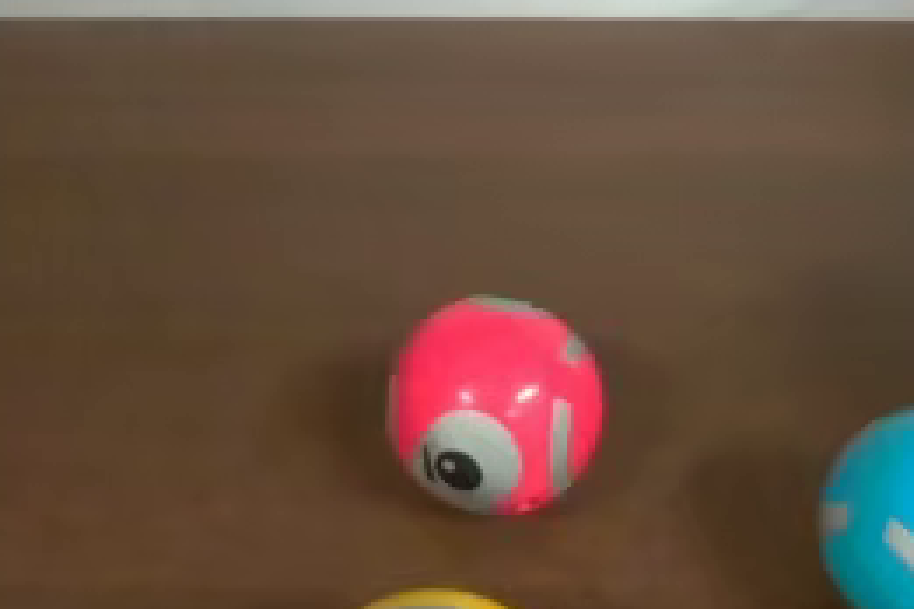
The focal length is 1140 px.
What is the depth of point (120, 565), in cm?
30.5
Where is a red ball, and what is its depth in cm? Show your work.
Location: (499, 383)
Edge pixels: (495, 299), (495, 512)
Span in the image = 512 - 299 = 213 px
Physical span ≈ 5.6 cm
Distance = focal length · physical span / span in the image = 1140 · 5.6 / 213 = 30.0 cm
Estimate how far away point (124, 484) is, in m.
0.331
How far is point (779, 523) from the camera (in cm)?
31.5
